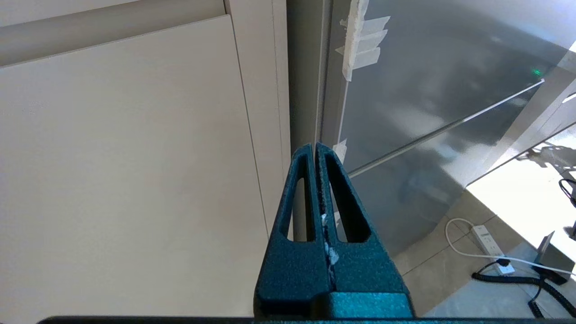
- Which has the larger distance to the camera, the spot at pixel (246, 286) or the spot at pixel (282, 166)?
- The spot at pixel (246, 286)
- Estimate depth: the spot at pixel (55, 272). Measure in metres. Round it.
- 0.42 metres
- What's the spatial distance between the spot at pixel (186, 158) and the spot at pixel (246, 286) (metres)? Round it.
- 0.55 metres
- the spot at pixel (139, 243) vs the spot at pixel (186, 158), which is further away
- The spot at pixel (139, 243)
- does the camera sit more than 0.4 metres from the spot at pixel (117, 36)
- No
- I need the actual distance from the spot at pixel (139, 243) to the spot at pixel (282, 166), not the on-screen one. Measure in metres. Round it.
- 0.27 metres
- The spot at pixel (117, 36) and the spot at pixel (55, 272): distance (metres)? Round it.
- 0.36 metres
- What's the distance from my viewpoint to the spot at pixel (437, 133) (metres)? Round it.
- 0.56 metres
